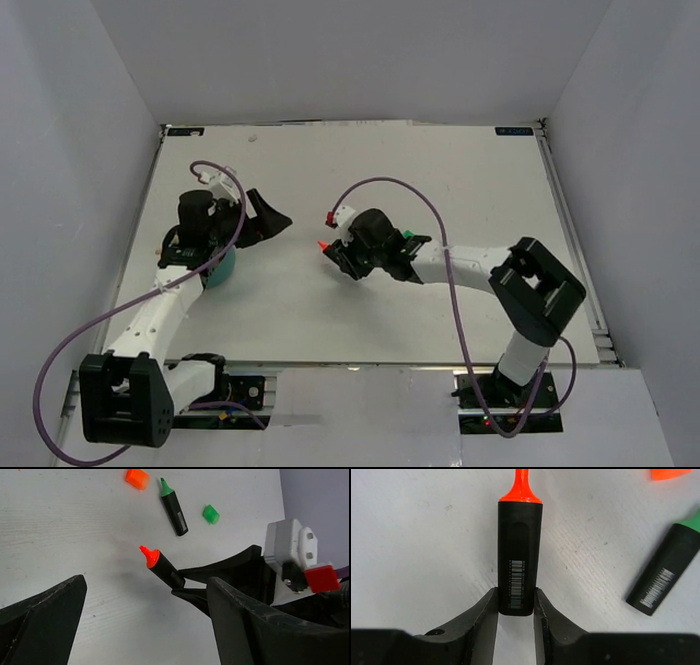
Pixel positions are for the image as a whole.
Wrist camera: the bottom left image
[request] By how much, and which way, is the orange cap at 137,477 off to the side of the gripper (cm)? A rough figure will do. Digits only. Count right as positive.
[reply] -2
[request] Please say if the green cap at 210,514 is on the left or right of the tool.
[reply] right
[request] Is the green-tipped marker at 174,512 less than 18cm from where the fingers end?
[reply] No
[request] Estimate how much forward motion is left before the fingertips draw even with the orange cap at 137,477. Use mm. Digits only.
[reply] 219
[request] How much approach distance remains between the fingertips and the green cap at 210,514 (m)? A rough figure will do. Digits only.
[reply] 0.26
